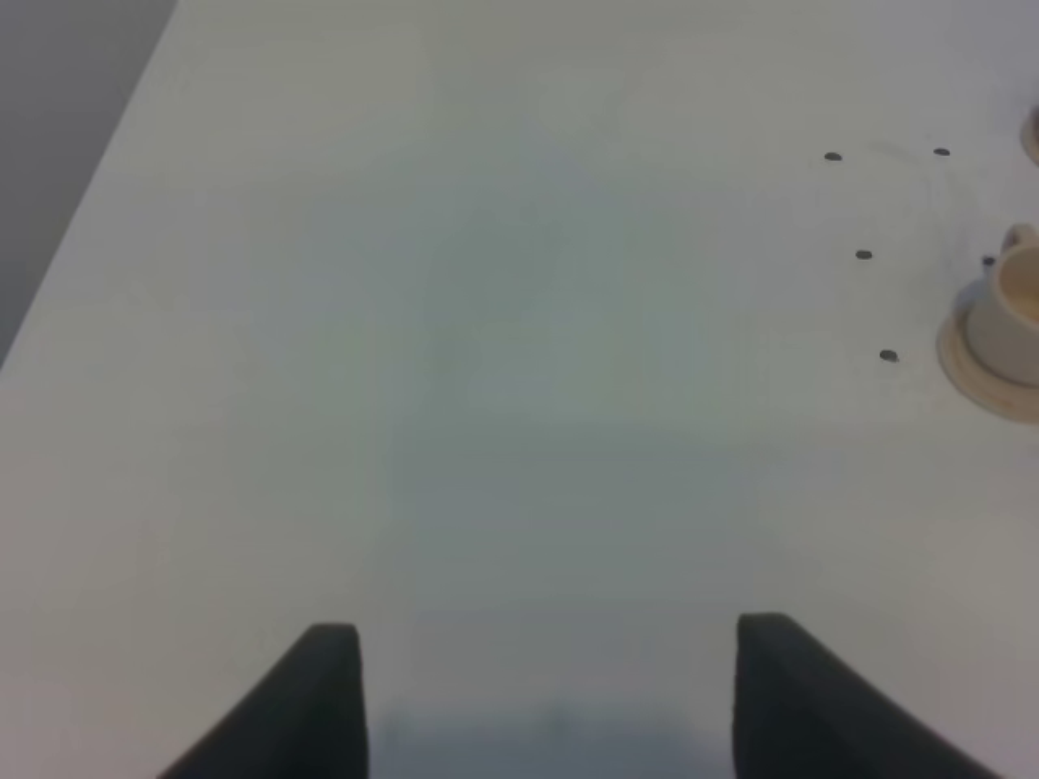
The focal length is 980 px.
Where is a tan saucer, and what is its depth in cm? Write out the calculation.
Position in the image: (1015, 401)
Opposite edges: (944, 325), (1026, 422)
Span in pixels = √((1026 - 944)² + (422 - 325)²) = 127 px
Real span ≈ 5.2 cm
Depth = focal length × real span / span in pixels = 980 × 5.2 / 127 = 40.1 cm
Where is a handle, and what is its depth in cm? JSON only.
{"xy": [1015, 231], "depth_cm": 45.7}
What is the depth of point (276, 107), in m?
0.52
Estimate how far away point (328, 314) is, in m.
0.43
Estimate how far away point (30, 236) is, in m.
0.65
